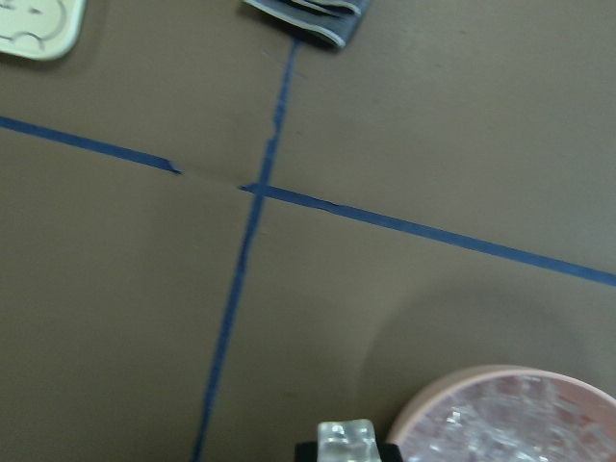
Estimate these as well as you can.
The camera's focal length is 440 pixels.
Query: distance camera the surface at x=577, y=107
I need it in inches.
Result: 15.4
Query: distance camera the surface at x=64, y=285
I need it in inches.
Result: 16.0
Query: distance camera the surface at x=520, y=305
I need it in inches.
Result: 15.4
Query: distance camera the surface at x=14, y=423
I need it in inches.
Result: 16.1
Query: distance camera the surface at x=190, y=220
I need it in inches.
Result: 15.8
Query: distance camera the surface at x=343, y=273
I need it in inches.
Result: 15.7
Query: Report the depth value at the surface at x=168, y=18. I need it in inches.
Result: 15.9
